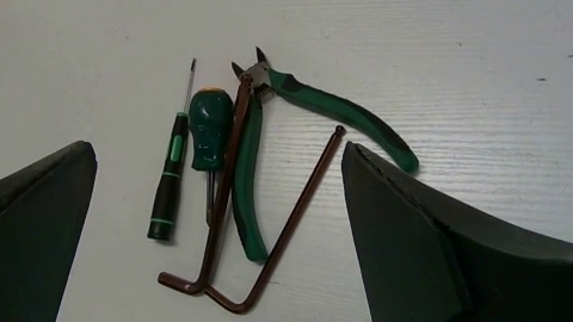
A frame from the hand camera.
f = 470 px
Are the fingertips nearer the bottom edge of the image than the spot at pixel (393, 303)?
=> No.
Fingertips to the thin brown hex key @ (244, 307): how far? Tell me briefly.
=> Around 196 millimetres to the thin brown hex key @ (244, 307).
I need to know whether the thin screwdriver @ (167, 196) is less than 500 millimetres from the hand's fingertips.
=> yes
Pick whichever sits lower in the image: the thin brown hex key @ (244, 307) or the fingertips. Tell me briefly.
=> The thin brown hex key @ (244, 307) is lower in the image.
